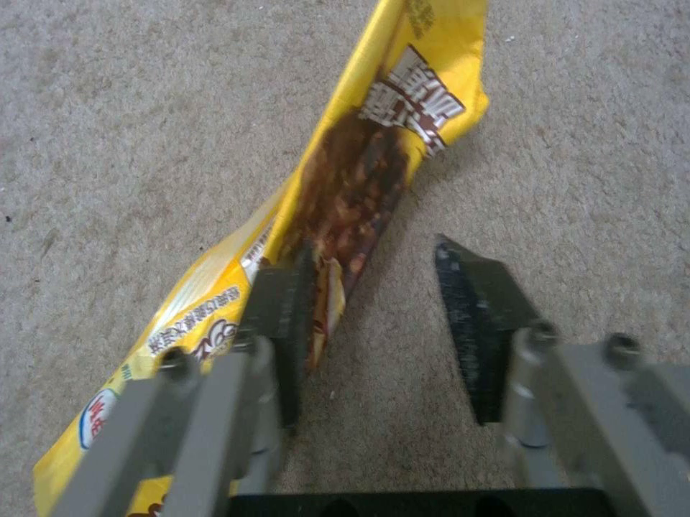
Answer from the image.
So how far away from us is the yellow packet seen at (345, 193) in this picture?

13.5 centimetres

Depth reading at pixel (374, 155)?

13.8 centimetres

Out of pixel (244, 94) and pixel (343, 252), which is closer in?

pixel (343, 252)

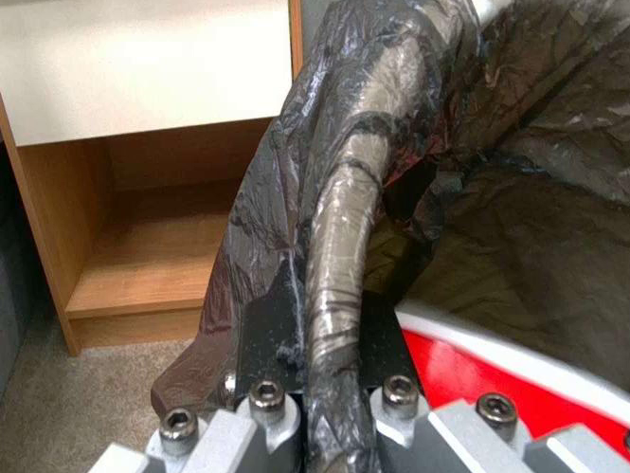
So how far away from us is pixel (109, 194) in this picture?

87.1 centimetres

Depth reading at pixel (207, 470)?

7.8 centimetres

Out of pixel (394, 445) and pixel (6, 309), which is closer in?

pixel (394, 445)

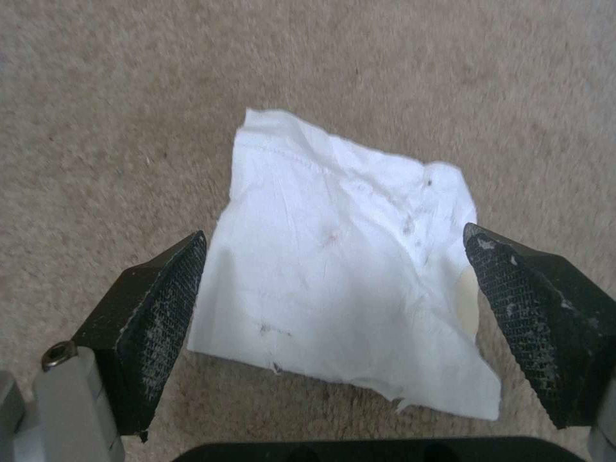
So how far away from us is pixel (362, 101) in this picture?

17.5 centimetres

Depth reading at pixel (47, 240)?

13.9 centimetres

